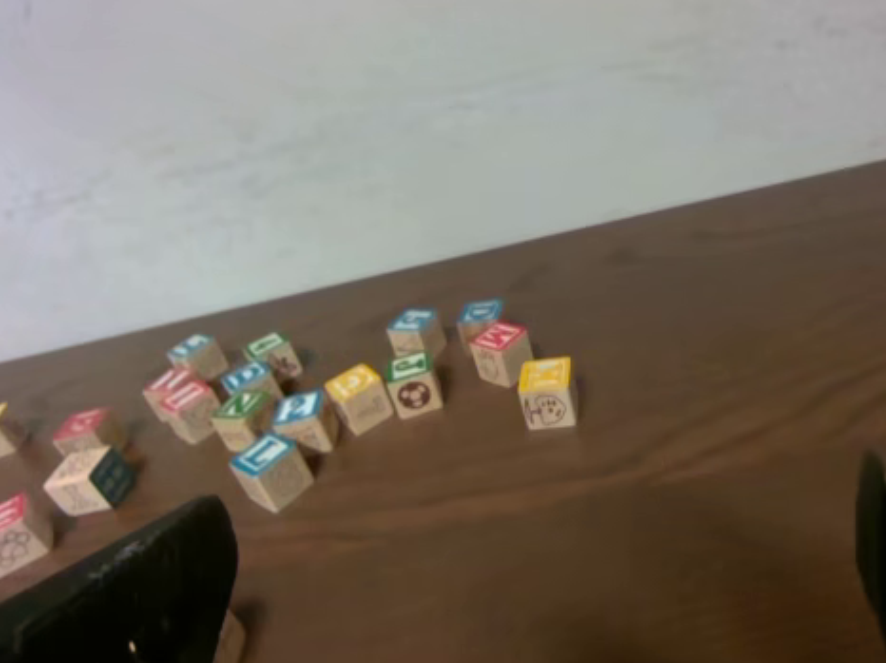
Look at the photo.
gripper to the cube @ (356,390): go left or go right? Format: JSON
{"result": "left"}
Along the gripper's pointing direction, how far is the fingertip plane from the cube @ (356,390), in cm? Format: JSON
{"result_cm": 26.9}
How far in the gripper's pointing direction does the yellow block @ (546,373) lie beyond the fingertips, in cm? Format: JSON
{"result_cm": 25.2}
